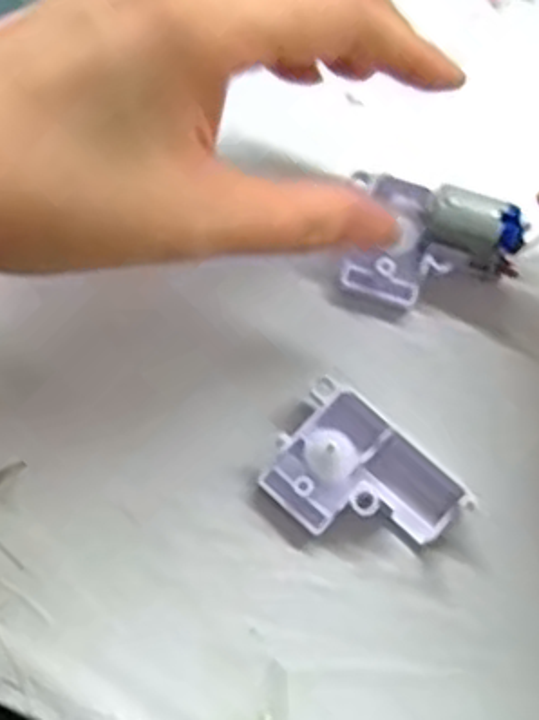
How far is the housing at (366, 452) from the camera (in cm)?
29.4
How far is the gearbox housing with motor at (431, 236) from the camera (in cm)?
31.3
